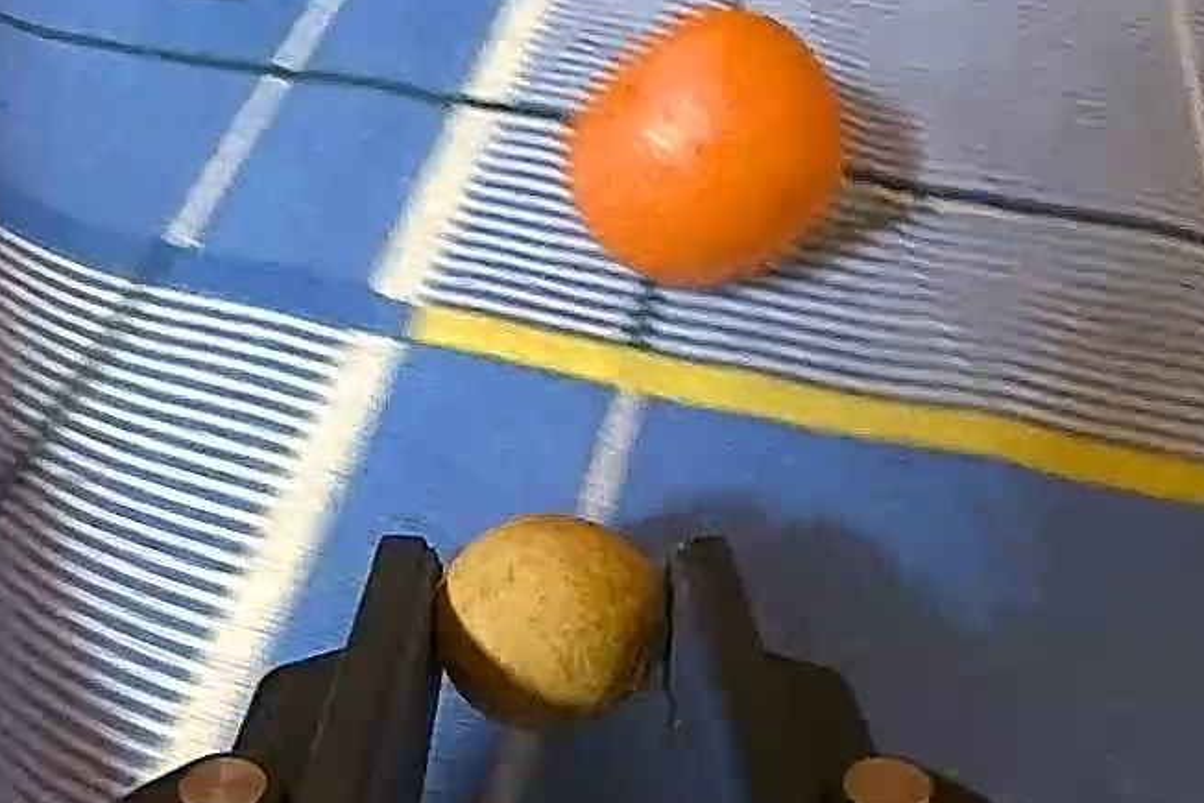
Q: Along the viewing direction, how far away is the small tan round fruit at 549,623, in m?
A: around 0.103 m
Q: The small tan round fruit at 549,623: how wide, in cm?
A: around 2.1 cm
